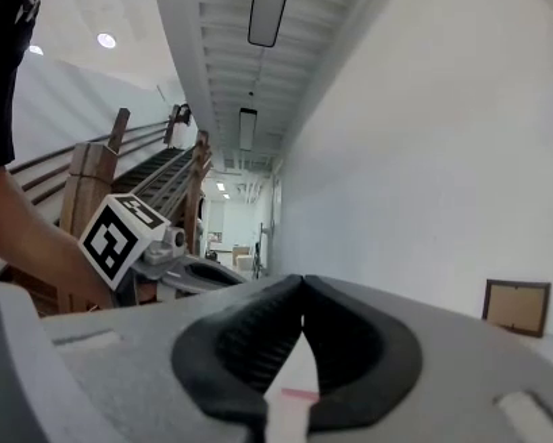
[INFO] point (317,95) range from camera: 1.8 metres.
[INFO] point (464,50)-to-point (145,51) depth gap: 2.0 metres.
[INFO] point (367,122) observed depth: 0.9 metres.
